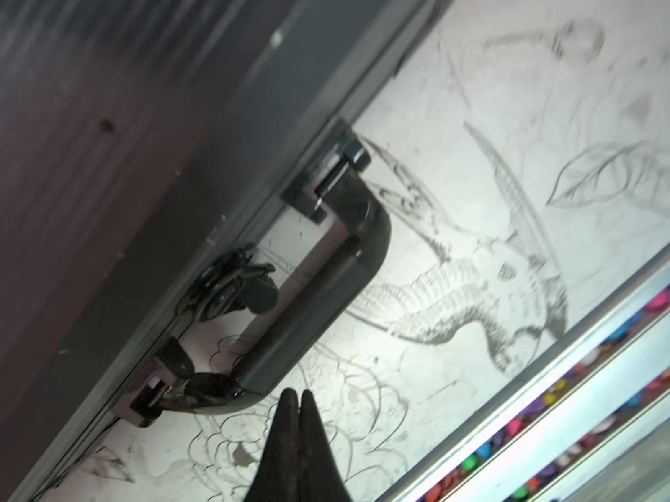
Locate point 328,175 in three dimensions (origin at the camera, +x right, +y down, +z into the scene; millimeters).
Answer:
(-4, -28, 113)

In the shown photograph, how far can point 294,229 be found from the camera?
0.528 ft

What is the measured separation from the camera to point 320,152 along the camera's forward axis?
0.359 ft

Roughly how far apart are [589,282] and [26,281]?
9.28 inches

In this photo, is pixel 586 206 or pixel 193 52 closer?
pixel 193 52

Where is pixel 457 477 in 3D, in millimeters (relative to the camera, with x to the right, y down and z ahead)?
(69, 123, 176)

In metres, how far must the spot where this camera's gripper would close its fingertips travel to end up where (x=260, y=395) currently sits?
0.07

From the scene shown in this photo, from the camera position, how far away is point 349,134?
11.0 centimetres

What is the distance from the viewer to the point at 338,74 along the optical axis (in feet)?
0.24

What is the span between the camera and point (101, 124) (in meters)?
0.06

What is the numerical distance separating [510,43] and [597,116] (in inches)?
2.18

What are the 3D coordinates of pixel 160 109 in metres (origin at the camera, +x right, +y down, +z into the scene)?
(-0.041, -0.031, 0.060)

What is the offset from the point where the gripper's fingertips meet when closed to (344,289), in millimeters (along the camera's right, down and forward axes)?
(16, -30, 50)

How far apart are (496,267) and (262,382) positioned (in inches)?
5.48

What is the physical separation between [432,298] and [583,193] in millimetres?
90

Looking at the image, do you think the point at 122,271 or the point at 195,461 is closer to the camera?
the point at 122,271

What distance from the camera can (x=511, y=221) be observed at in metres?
0.16

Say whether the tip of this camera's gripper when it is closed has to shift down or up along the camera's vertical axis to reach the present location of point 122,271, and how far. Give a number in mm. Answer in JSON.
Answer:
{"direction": "up", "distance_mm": 44}

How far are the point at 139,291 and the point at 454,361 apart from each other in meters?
0.16

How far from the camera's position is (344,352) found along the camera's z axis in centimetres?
16.8

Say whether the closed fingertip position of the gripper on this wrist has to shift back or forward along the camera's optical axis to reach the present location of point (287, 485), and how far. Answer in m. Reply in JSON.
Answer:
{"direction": "back", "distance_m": 0.037}

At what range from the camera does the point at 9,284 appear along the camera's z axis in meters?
0.06

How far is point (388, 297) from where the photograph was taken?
0.17 meters

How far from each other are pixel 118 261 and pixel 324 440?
2.67 inches

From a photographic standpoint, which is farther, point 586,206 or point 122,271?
point 586,206
